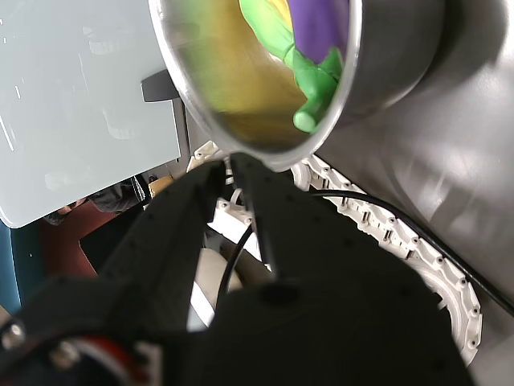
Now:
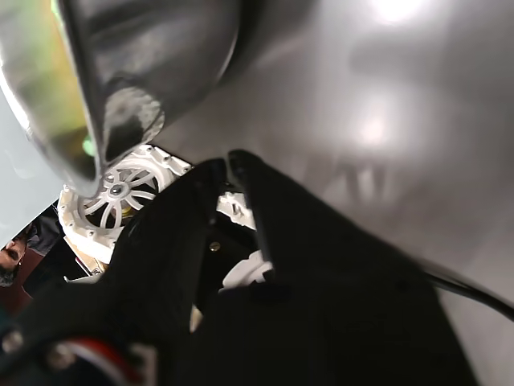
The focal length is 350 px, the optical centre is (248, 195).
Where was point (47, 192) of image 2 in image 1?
[145, 159]
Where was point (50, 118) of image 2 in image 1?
[209, 86]
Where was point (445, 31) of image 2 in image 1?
out of view
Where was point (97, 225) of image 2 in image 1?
[227, 199]
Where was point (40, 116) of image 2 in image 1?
[198, 81]
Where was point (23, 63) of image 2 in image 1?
[187, 25]
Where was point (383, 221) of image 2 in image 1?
[494, 257]
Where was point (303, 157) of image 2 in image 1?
[448, 187]
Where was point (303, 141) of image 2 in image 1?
[452, 174]
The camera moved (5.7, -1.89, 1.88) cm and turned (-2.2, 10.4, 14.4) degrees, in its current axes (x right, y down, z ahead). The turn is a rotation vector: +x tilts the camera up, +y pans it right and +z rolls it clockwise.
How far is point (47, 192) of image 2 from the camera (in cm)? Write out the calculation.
In image 1: (145, 159)
Lens distortion: too large to triangulate
Estimated depth ≈ 51.8 cm
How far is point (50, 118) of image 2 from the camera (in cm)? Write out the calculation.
In image 1: (209, 86)
Lens distortion: too large to triangulate
Estimated depth ≈ 22.8 cm
